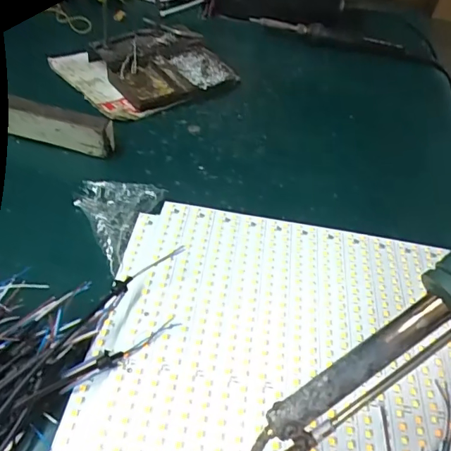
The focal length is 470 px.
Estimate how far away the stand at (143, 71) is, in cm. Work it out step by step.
Endpoints: (47, 58), (239, 80)
Actual size: about 18.9 cm
Size in pixels = sqrt((239 - 47)^2 + (80 - 58)^2) = 193 px
Depth = focal length * actual size / size in pixels = 470 * 18.9 / 193 = 46.0 cm
